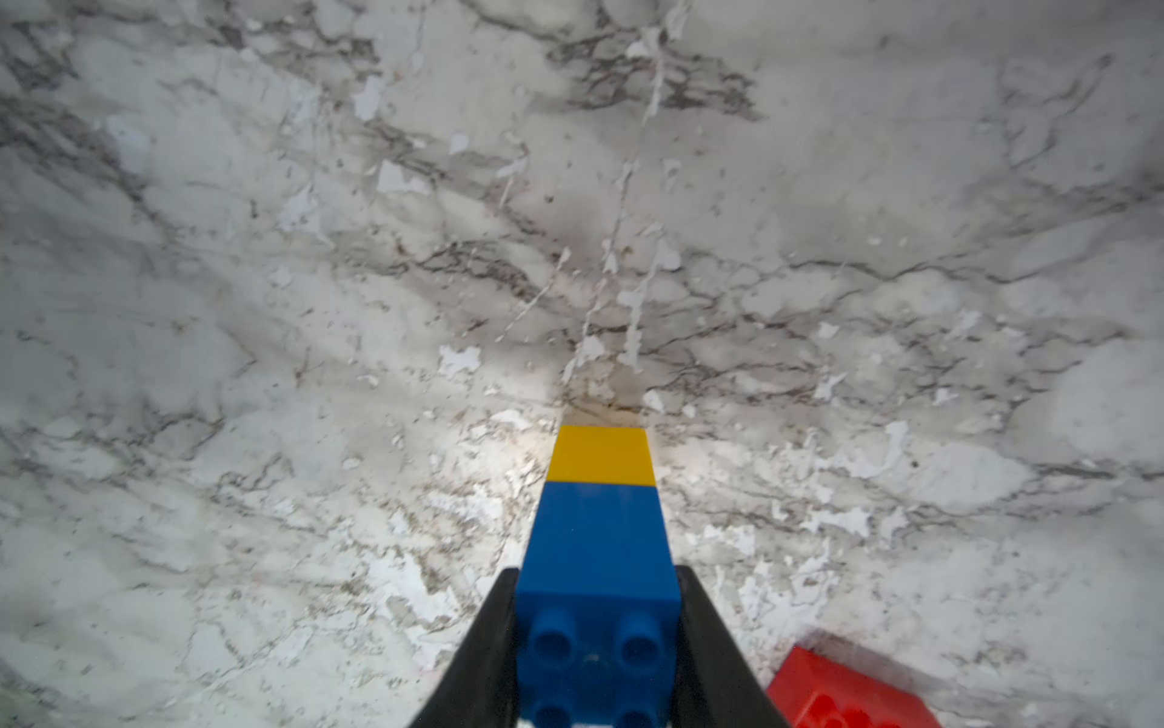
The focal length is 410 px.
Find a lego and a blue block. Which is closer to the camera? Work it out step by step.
Lego: pixel (822, 693), depth: about 15.5 cm
Blue block: pixel (596, 597), depth: about 7.5 cm
Depths: 7.5 < 15.5
Answer: blue block
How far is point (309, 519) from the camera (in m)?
0.16
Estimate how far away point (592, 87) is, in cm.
13.1
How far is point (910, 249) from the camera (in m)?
0.14
